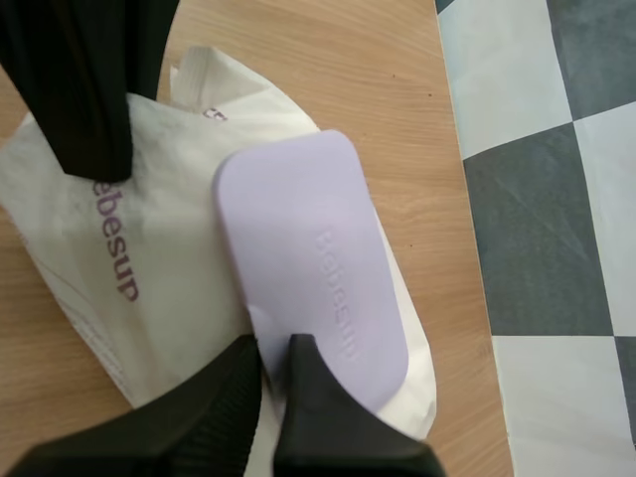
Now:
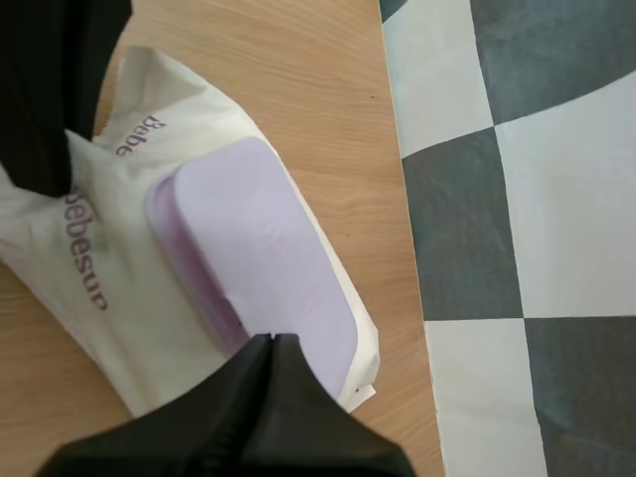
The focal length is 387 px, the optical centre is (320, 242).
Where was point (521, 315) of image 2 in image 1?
[610, 333]
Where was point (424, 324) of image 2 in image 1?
[492, 339]
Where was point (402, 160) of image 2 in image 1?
[464, 162]
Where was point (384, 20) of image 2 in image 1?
[439, 12]
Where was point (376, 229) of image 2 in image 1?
[438, 237]
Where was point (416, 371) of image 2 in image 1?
[485, 391]
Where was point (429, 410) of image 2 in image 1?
[500, 434]
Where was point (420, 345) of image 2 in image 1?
[488, 362]
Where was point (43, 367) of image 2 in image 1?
[107, 397]
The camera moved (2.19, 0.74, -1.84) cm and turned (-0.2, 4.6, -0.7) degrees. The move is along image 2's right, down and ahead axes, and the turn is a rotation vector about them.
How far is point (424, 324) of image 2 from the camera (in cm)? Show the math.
Match in image 1: (492, 339)
Lens distortion: small
Without the rotation = (492, 339) rotated by (0.2, -4.6, 0.7) degrees = (455, 336)
Parallax in x = 455 - 424 = 31 px
Pixels from centre = 455 - 320 = 135 px
Depth = (focal length * move right - pixels from centre * move ahead) / parallax = (387 * 2.19 - 135 * (-1.84)) / 31 = (847.53 - (-248.4)) / 31 = 1095.93 / 31 = 35.4 cm
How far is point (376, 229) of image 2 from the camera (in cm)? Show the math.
Match in image 1: (438, 237)
Lens distortion: small
Without the rotation = (438, 237) rotated by (0.2, -4.6, 0.7) degrees = (405, 237)
Parallax in x = 405 - 376 = 29 px
Pixels from centre = 405 - 320 = 85 px
Depth = (focal length * move right - pixels from centre * move ahead) / parallax = (387 * 2.19 - 85 * (-1.84)) / 29 = (847.53 - (-156.4)) / 29 = 1003.93 / 29 = 34.6 cm
